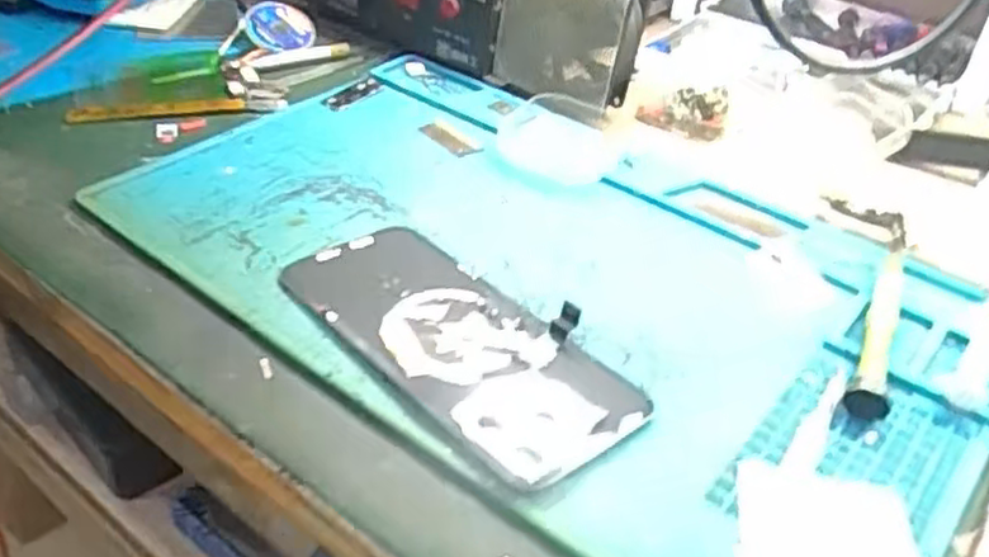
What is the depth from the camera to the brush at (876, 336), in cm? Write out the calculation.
Edges: (889, 252), (870, 423)
Real size across the line of sight: about 7.4 cm
Size in pixels = sqrt((889 - 870)^2 + (423 - 252)^2) = 172 px
Focal length: about 910 px
Depth = focal length * real size / size in pixels = 910 * 7.4 / 172 = 39.2 cm
